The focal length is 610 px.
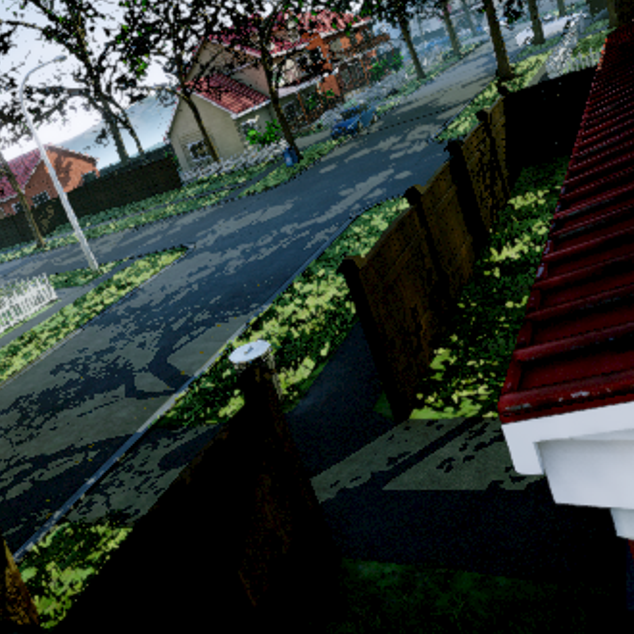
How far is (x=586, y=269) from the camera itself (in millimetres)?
2245

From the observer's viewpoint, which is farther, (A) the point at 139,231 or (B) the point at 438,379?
(A) the point at 139,231

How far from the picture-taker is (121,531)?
7.96 m

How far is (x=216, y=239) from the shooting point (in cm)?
2305

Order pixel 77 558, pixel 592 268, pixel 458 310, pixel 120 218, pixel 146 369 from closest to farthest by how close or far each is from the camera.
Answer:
1. pixel 592 268
2. pixel 77 558
3. pixel 458 310
4. pixel 146 369
5. pixel 120 218

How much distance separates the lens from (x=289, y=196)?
1018 inches

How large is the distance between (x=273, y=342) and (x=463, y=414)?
14.6 feet

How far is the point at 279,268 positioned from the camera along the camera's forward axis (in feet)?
55.4

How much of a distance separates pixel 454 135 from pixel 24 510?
21674 mm

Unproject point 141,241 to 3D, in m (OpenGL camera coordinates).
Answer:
(-8.55, 3.69, -28.51)

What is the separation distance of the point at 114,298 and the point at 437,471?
582 inches

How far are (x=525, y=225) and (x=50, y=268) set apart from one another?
25.3m

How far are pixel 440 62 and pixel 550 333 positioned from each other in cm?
6773

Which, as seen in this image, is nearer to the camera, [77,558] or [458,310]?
[77,558]

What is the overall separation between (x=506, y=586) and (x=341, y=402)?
3909 mm

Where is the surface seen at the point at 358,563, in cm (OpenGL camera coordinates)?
(33, -236, -643)

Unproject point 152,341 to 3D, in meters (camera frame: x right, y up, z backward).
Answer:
(-4.07, -0.57, -14.73)

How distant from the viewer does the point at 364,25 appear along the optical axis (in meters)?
67.0

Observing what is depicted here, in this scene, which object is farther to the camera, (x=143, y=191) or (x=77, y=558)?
(x=143, y=191)

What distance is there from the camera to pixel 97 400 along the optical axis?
491 inches

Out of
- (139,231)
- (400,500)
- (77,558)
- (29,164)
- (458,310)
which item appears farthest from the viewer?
(29,164)

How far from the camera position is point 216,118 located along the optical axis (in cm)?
4214

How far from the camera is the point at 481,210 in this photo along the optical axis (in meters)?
13.1
